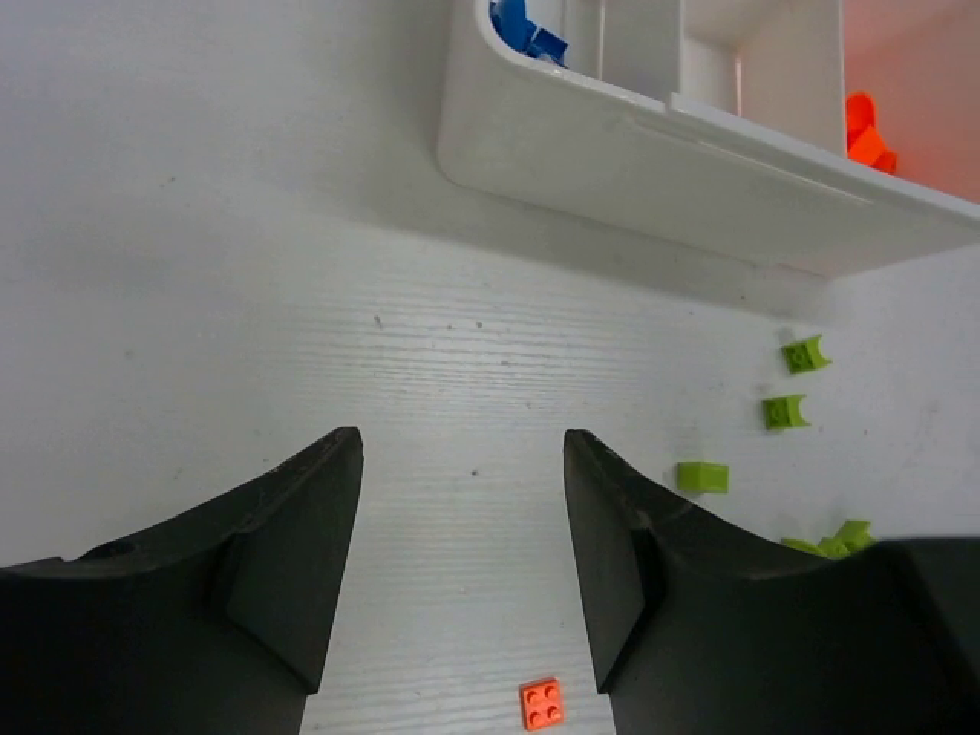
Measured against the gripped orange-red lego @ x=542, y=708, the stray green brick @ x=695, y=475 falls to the right in the image.
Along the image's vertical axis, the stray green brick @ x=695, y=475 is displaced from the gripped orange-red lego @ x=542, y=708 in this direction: up.
